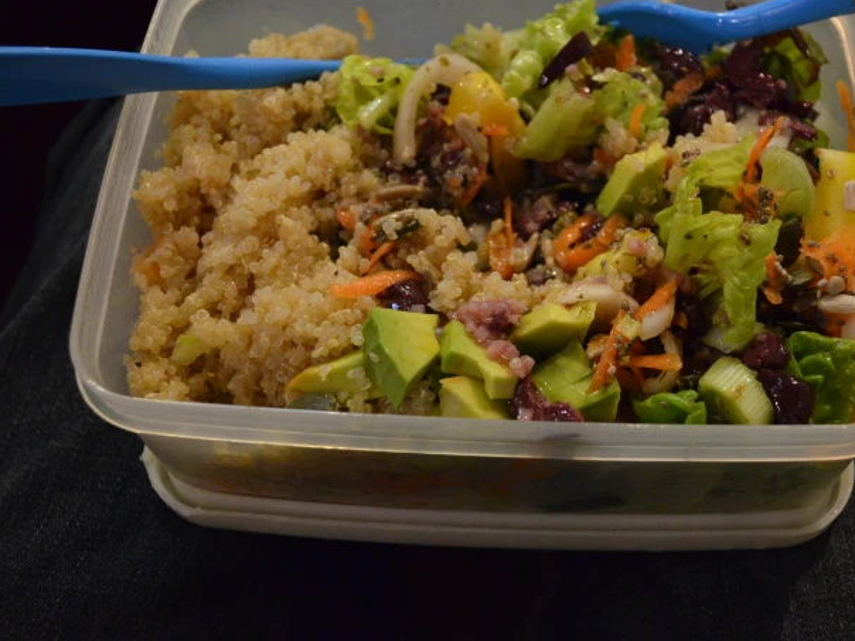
(1) What's the minimum gripper opening that fits around the avocado chunk at (398, 350)? [m] Return JSON.
Solution: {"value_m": 0.020}
(2) Quick one: the sliced onion at (416, 92) or the avocado chunk at (398, 350), which is farther out from the camera? Return JSON.
Solution: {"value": "sliced onion"}
(3) What distance separates the sliced onion at (416, 92) from the plastic container lid at (498, 522)? [m] Return JSON.
Solution: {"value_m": 0.111}
